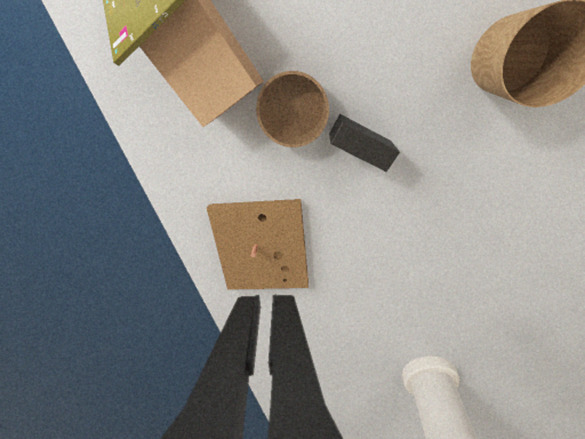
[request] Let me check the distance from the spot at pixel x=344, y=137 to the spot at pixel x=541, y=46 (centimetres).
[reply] 20.4
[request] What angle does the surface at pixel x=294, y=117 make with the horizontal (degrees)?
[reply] 0
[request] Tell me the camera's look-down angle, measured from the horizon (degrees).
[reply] 61
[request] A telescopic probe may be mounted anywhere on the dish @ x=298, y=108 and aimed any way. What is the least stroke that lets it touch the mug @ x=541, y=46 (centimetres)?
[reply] 14.2
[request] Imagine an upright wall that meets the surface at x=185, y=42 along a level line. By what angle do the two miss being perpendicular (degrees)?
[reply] 0
